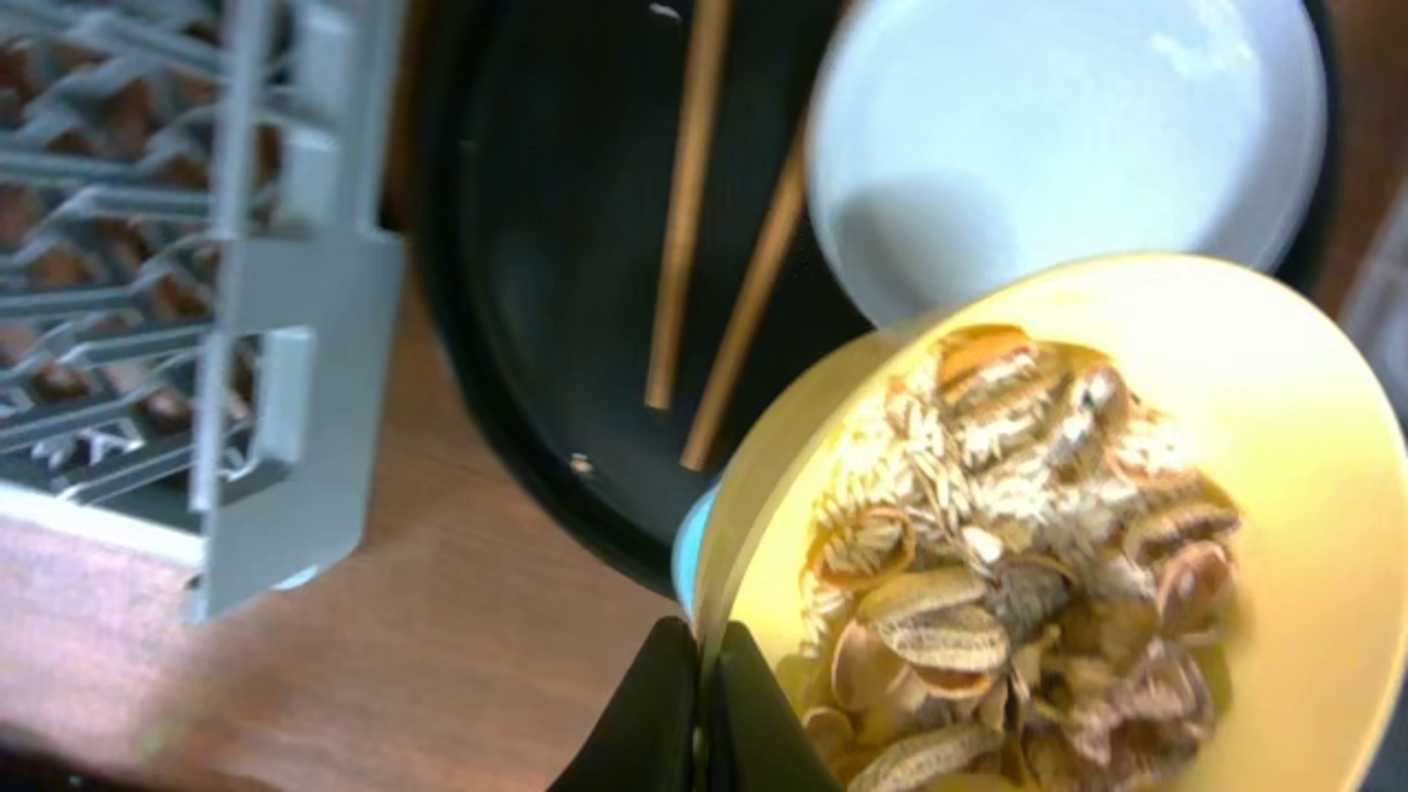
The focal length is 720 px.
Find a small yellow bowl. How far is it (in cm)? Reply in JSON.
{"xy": [1255, 405], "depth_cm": 11.3}
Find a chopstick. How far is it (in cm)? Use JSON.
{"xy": [784, 210], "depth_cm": 30.0}
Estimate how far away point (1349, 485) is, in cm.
10.9
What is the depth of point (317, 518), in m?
0.31
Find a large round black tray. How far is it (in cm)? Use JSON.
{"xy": [551, 73], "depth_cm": 29.8}
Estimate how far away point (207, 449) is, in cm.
23.9
